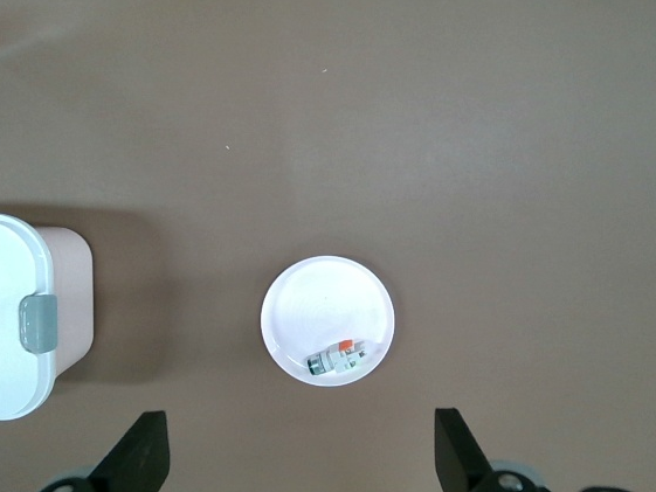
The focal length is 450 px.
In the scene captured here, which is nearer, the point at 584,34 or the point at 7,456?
the point at 584,34

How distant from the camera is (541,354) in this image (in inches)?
24.83

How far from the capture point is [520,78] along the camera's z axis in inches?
23.63

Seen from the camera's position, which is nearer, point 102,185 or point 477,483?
point 477,483

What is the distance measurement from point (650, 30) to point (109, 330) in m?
0.85

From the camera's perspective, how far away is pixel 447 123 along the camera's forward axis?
2.001 feet

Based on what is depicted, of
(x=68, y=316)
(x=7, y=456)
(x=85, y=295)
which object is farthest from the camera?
(x=7, y=456)

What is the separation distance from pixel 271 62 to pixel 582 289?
52.9cm

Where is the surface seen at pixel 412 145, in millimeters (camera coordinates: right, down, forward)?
(114, -136, 615)

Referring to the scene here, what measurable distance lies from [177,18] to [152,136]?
16.2 cm

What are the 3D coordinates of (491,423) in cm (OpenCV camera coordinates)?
(23.6, 25.6, 64.3)

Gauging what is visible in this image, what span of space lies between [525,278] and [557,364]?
132 millimetres

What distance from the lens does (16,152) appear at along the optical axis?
64.2 centimetres

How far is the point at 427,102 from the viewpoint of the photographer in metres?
0.61

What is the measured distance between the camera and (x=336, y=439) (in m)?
0.66

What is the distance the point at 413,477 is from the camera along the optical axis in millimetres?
655

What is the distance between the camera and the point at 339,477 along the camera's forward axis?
66.1cm

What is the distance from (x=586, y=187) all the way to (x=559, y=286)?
0.14 m

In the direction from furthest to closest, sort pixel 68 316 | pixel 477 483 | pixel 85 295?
pixel 85 295
pixel 68 316
pixel 477 483

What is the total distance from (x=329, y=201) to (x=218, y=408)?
0.34 m

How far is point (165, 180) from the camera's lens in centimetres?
63.5

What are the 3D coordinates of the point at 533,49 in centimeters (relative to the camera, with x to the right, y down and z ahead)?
(27.2, -26.0, 59.6)
